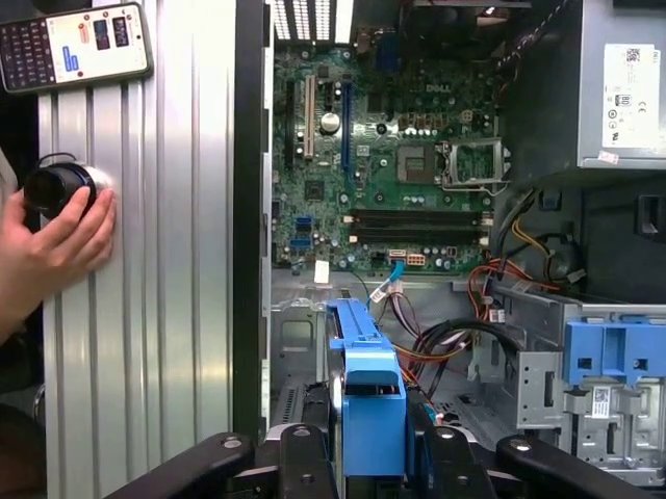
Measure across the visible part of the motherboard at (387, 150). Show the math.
Actual size ≈ 22.7 cm
Edge pixels: (385, 271), (389, 64)
Apparent size = √((389 - 385)² + (271 - 64)²) = 207 px
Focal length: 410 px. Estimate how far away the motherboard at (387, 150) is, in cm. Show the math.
Depth = focal length × actual size / apparent size = 410 × 22.7 / 207 = 45.0 cm
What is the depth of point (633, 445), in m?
0.320
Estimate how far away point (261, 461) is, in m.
0.106
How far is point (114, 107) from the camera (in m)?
0.462
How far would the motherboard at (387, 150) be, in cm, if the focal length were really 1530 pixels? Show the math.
Depth = focal length × actual size / apparent size = 1530 × 22.7 / 207 = 167.8 cm
